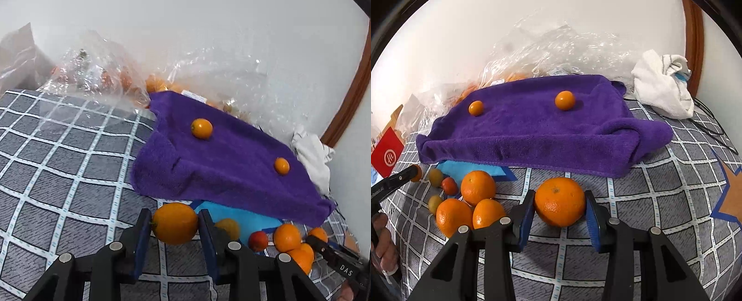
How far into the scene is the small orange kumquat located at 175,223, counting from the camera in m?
0.102
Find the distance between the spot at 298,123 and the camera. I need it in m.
0.557
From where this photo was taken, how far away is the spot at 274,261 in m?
0.062
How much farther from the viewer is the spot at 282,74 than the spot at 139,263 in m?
0.381
